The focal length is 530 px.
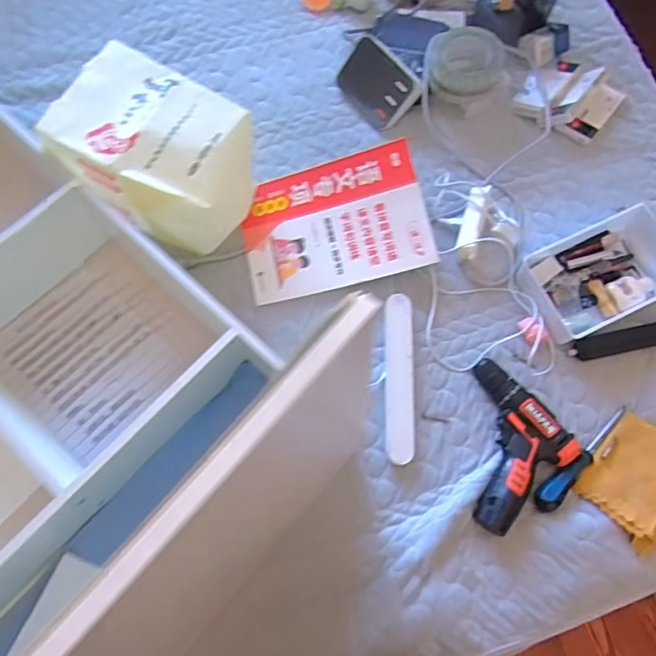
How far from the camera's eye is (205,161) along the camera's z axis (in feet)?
2.35

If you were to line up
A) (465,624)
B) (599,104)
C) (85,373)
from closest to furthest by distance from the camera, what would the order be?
(465,624) → (85,373) → (599,104)

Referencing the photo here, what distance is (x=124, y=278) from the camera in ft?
2.77

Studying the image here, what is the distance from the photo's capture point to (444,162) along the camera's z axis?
0.92 meters

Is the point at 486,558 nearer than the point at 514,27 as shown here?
Yes

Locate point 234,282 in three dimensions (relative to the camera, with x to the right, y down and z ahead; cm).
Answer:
(-15.1, -7.3, 84.5)

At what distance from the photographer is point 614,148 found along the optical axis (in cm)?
90.9

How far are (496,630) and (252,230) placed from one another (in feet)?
2.21

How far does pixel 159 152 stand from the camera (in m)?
0.71

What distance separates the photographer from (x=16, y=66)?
94.5cm

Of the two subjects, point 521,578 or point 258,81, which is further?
point 258,81

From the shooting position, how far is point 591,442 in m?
0.76

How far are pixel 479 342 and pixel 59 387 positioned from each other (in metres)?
0.63

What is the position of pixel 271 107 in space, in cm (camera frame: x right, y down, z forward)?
(-10.1, -39.0, 92.9)

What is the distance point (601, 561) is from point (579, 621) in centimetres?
8.2

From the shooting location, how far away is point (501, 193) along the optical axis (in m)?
0.90

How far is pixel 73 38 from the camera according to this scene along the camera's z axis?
3.193 ft

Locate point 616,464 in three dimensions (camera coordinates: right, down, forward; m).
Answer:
(0.405, 0.191, 0.738)

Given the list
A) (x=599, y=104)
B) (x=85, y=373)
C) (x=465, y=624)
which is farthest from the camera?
(x=599, y=104)

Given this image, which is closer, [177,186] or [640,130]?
[177,186]

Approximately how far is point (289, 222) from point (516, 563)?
0.60 m

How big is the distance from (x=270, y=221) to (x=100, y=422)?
1.317 feet

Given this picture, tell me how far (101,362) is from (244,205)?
1.059 feet
